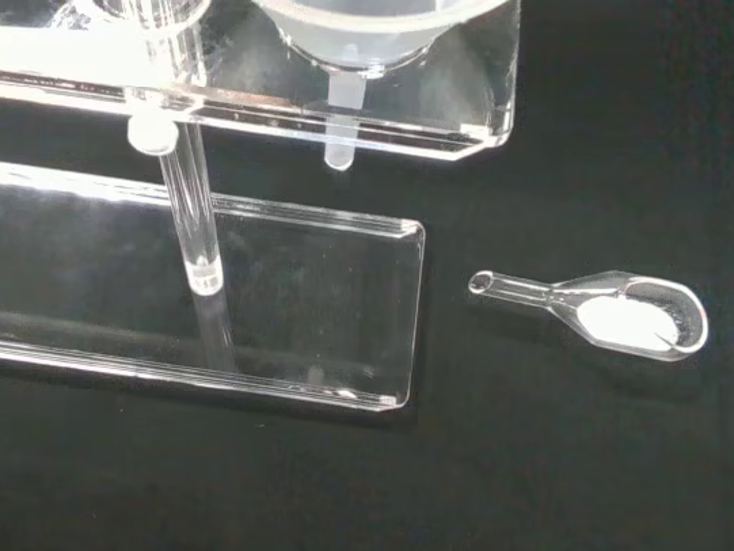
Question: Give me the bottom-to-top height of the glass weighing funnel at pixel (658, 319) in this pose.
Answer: ~2.0 cm

